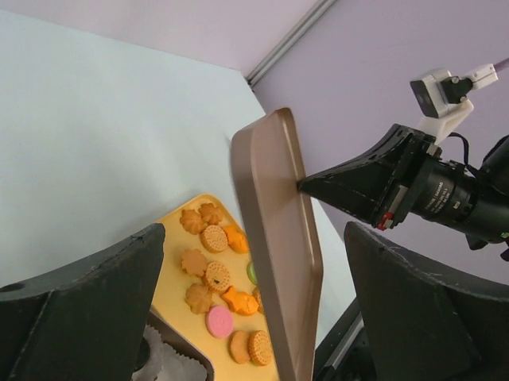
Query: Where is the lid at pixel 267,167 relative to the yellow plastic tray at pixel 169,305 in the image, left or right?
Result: Right
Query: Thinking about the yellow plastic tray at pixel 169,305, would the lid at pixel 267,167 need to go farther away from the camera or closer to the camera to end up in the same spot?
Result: Farther
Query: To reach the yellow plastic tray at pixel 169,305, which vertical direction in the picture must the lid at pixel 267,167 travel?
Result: Down
